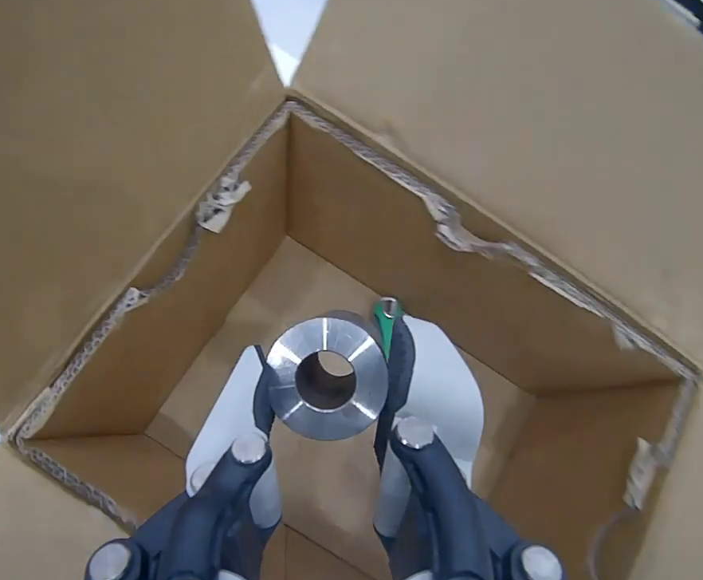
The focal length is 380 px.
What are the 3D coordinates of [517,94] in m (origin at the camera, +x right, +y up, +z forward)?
(0.086, 0.100, 0.208)

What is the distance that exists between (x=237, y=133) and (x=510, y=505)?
32.6 cm

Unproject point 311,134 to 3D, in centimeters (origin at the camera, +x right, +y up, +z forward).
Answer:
(-2.6, 9.2, 24.5)

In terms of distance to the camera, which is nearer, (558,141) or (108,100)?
(108,100)

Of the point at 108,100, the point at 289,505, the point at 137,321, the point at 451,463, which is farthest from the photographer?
the point at 289,505

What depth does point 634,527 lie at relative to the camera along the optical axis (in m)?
0.19

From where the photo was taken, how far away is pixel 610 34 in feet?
0.63

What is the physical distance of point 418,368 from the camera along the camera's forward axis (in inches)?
3.96

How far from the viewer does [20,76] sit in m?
0.14

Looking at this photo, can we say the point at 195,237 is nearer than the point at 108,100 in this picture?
No

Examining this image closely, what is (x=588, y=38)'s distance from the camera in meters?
0.19

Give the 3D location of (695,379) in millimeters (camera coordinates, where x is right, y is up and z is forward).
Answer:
(204, -52, 218)

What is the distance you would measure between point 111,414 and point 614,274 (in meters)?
0.31

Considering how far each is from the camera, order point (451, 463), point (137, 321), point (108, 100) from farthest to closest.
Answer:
point (137, 321) → point (108, 100) → point (451, 463)

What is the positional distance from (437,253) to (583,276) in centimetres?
9.0

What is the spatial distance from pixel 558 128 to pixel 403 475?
0.661ft

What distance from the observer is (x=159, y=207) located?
196mm

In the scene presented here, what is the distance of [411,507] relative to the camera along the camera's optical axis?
7.9 cm

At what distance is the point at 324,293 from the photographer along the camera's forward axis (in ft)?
1.18

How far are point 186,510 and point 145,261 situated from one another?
0.16m

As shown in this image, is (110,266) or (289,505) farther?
(289,505)

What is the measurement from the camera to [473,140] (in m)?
0.22

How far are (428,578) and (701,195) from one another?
23.8 centimetres
